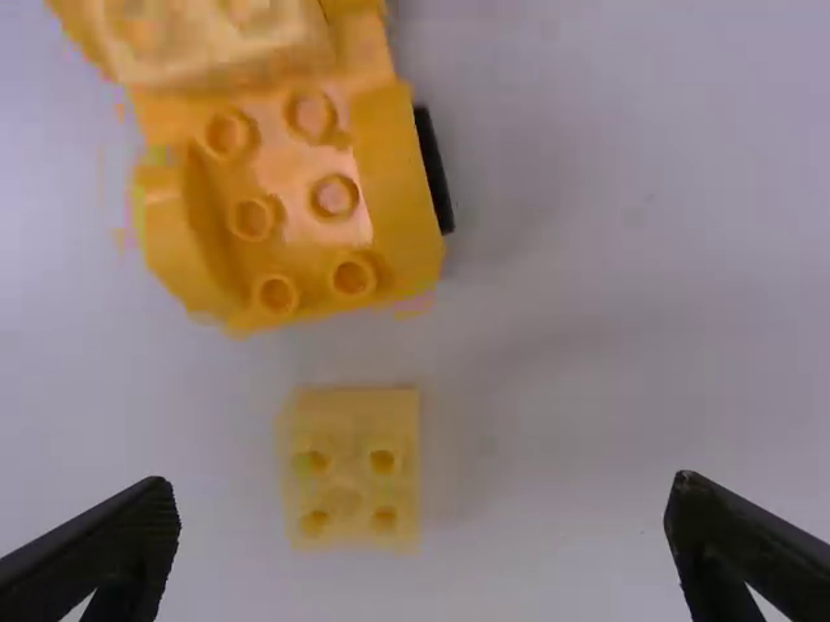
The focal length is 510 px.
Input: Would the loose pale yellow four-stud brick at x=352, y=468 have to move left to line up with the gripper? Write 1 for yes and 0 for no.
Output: 0
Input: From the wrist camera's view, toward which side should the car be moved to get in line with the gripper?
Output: Right
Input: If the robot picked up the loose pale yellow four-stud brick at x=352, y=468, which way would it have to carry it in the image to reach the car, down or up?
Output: Up
